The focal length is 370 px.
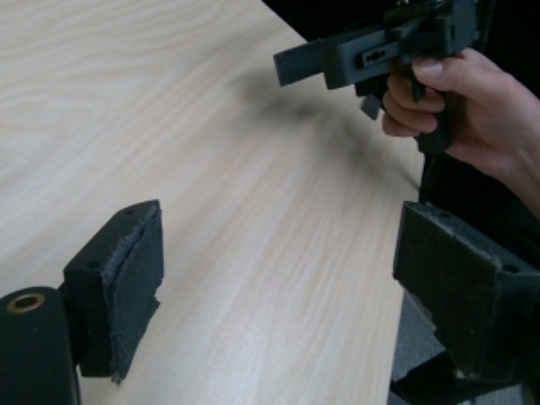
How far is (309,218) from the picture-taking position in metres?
0.25

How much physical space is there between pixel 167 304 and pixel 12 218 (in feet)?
0.25

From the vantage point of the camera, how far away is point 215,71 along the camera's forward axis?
28.5cm

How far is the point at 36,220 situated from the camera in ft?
0.50

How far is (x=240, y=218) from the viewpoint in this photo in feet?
0.72

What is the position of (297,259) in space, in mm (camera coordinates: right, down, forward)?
(17, 35, 228)

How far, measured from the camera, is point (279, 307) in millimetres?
201

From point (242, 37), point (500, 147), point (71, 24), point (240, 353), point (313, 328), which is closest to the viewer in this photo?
point (240, 353)

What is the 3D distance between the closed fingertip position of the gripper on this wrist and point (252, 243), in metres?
0.10

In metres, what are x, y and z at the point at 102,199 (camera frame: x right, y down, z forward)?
(-0.083, -0.001, 0.176)

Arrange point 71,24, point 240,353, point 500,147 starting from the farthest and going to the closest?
1. point 500,147
2. point 71,24
3. point 240,353

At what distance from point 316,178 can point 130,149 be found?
0.461ft

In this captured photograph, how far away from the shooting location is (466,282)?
0.252 ft

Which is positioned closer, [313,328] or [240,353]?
[240,353]

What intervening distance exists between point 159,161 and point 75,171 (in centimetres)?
4.7

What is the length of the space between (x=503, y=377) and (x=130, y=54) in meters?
0.26

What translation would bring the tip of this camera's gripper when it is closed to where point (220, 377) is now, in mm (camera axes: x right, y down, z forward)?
(-25, 71, 49)

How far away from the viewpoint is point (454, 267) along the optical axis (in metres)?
0.08

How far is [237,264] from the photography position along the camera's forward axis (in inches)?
7.91

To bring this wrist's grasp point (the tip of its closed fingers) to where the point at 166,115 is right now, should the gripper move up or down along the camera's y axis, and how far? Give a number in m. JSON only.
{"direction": "up", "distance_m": 0.063}

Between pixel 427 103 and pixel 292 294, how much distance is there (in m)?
0.17

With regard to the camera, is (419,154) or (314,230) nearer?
(314,230)

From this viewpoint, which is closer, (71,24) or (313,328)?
(313,328)

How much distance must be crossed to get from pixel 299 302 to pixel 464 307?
0.460 feet

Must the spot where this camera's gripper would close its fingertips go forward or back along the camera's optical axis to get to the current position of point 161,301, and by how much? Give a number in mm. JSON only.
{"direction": "forward", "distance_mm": 52}

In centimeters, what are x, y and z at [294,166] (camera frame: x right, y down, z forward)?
(1.8, -2.7, 27.6)

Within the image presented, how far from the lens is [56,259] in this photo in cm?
15.0
